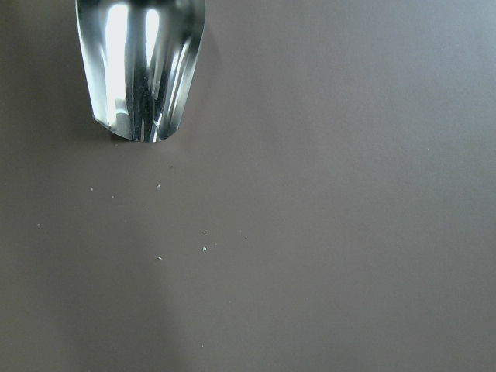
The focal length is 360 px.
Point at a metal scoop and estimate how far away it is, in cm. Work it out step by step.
Location: (139, 70)
Opposite edges: (84, 71), (194, 71)
Size in pixels = 194 − 84 = 110 px
Real size ≈ 8.3 cm
Distance from the camera = focal length × real size / size in pixels = 360 × 8.3 / 110 = 27.2 cm
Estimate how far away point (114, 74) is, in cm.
28.0
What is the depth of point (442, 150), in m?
0.327
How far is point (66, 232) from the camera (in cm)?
30.8
